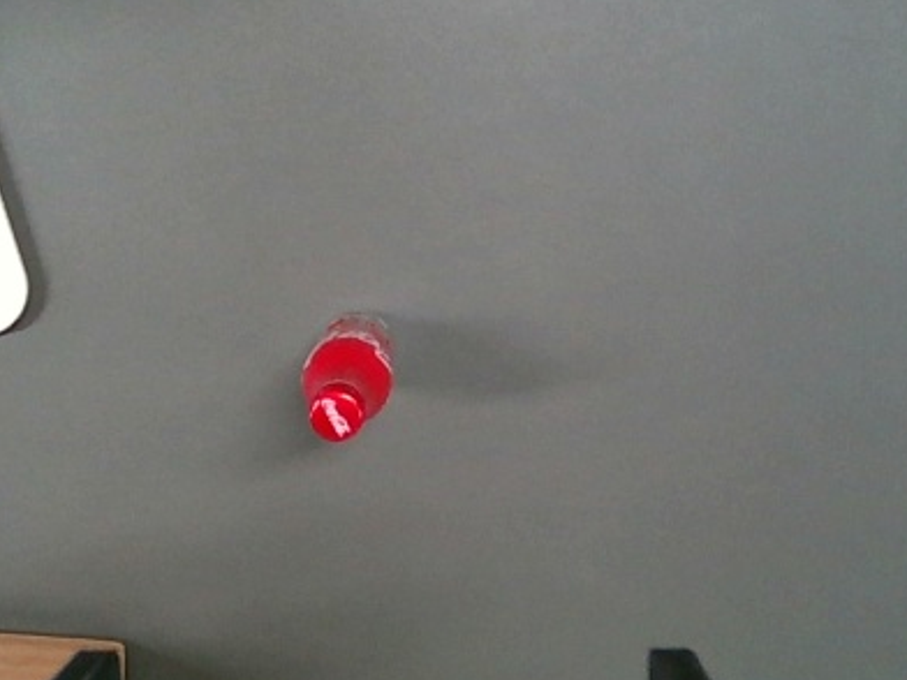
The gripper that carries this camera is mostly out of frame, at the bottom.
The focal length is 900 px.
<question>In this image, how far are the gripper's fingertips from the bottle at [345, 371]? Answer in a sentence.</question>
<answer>Measured from the fingertips, the bottle at [345, 371] is 0.331 metres away.</answer>
